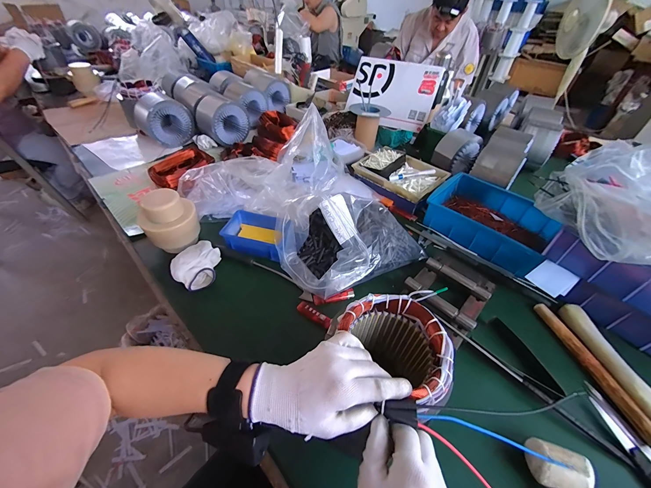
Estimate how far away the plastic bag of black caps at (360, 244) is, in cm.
60.1
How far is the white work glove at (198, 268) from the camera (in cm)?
58.2
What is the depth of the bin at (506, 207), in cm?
71.1
